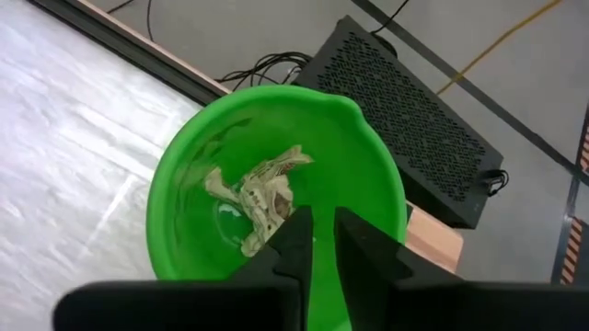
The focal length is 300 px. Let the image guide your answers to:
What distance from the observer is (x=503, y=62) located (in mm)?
1830

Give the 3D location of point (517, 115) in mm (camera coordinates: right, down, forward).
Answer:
(1358, -315, 1808)

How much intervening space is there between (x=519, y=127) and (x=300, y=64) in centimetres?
164.9

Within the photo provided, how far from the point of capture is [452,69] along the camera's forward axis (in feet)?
5.374

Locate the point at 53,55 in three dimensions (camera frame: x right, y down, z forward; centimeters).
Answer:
(-22.0, -10.1, 26.9)

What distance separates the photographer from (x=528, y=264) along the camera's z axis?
1.660 meters

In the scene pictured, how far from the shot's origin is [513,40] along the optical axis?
6.179 ft

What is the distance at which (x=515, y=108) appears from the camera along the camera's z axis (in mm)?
1811

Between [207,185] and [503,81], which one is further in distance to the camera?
[503,81]

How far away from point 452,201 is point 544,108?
1.717m

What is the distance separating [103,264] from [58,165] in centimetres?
9.6

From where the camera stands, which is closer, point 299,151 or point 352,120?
point 352,120

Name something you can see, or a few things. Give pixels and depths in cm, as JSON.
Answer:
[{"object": "green bucket", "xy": [331, 175], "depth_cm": 27.0}]

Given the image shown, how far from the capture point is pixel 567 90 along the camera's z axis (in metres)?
2.003

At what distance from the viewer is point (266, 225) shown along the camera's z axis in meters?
0.292

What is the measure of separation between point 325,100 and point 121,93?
205mm

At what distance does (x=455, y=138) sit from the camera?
2.609ft

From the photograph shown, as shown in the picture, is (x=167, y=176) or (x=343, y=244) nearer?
(x=343, y=244)
